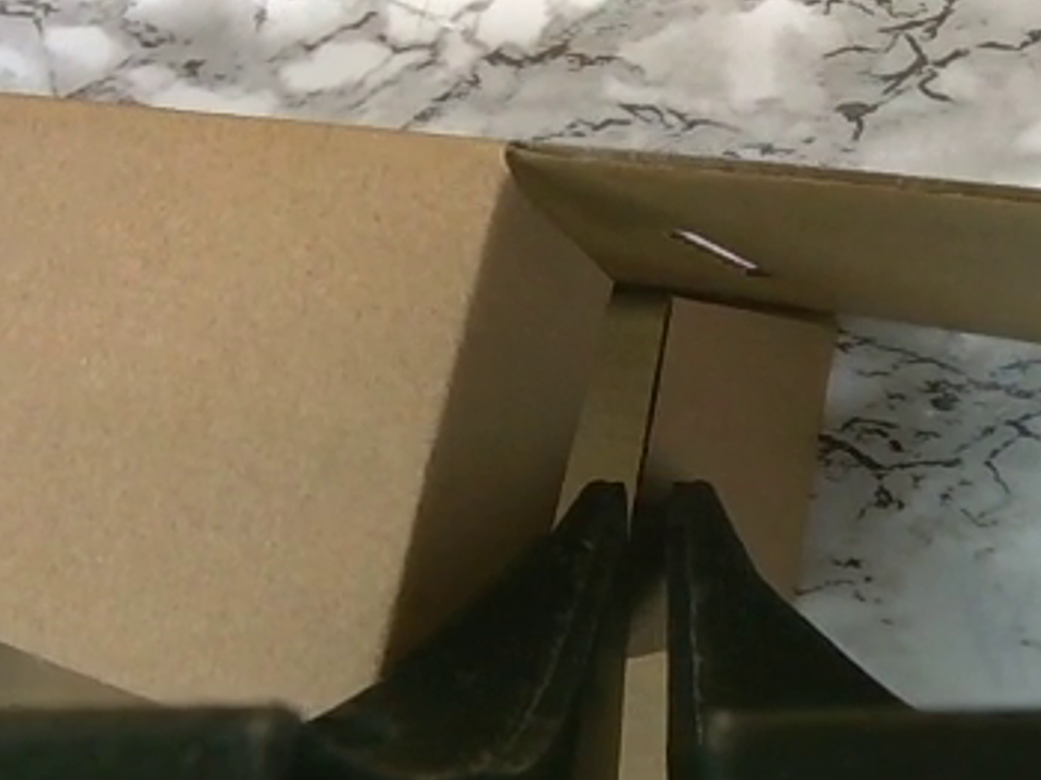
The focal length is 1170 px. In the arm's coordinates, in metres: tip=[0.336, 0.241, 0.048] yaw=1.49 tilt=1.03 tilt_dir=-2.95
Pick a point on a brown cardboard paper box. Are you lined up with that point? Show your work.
Brown cardboard paper box: pixel (182, 403)
Spot straight below the gripper: (647, 511)
Offset right in the picture ~ -0.011 m
Offset up in the picture ~ 0.011 m
Picture right, in the arm's axes = (cos(yaw), sin(yaw)) = (cos(1.49), sin(1.49)) = (0.081, 0.997)
Picture up, in the arm's axes = (-sin(yaw), cos(yaw)) = (-0.997, 0.081)
Move = offset right * picture right + offset up * picture up = -0.011 * (0.081, 0.997) + 0.011 * (-0.997, 0.081) = (-0.012, -0.010) m
New position = tip + move = (0.336, 0.241) + (-0.012, -0.010) = (0.324, 0.231) m
Length of the move = sqrt((-0.012)**2 + (-0.010)**2) = 0.016 m
Lined up (within 0.02 m)? 0.016 < 0.02, so yes
